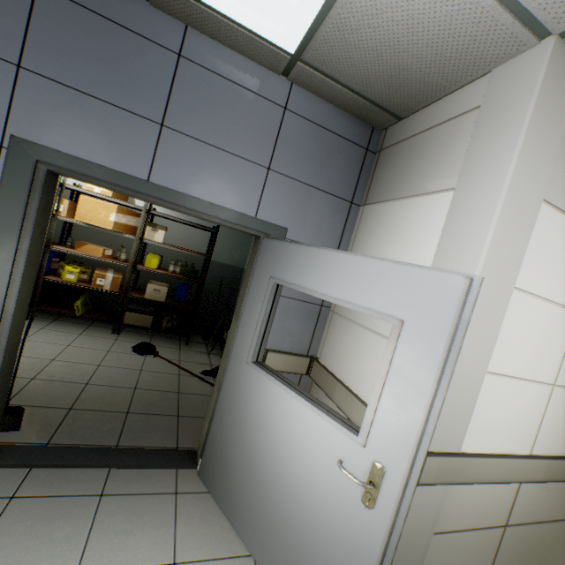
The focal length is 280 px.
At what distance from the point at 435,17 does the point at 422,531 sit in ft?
8.94

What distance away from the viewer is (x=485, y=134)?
5.14ft

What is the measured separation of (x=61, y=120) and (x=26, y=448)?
7.77 ft

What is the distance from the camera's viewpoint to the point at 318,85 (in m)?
2.18

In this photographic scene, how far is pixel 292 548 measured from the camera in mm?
1627

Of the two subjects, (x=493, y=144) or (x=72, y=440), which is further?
(x=72, y=440)

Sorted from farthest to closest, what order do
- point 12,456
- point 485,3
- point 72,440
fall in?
point 72,440
point 12,456
point 485,3

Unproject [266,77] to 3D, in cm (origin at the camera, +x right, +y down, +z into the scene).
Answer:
(-13, -158, 217)

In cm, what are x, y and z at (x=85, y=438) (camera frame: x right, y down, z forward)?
(-169, 133, 242)

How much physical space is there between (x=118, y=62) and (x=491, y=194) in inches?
94.6

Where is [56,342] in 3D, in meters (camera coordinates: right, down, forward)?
(-3.14, 0.84, 3.93)

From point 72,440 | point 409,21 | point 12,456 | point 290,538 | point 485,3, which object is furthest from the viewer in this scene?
point 72,440

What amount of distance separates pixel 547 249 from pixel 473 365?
32.2 inches

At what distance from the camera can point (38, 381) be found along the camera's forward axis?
9.80 ft

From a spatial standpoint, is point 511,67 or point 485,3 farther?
point 511,67

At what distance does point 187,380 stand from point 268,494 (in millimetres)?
2432

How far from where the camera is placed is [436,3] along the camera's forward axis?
1362 mm

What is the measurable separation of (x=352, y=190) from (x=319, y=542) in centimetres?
250

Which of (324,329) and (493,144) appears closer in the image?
(493,144)

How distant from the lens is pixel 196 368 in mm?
4363

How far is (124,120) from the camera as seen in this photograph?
75.2 inches

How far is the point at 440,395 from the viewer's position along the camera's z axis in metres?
1.29

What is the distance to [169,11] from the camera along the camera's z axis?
6.15ft
